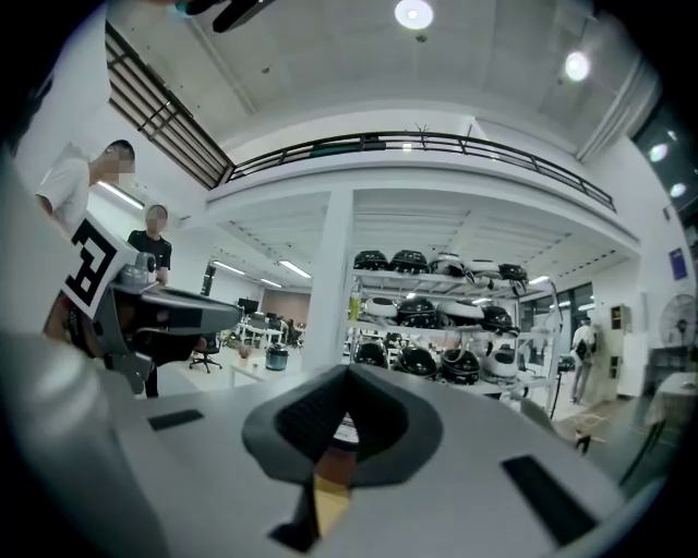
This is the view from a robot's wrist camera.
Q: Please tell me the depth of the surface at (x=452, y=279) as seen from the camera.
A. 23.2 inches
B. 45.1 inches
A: B. 45.1 inches
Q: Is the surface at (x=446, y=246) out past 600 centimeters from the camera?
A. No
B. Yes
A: A. No
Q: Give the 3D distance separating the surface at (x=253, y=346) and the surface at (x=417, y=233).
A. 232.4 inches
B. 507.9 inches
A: A. 232.4 inches
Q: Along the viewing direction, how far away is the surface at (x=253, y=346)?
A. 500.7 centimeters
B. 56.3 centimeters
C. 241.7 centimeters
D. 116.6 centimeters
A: A. 500.7 centimeters
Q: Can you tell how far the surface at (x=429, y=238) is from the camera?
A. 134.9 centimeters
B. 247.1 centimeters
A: B. 247.1 centimeters
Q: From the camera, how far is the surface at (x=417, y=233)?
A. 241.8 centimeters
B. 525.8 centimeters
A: A. 241.8 centimeters
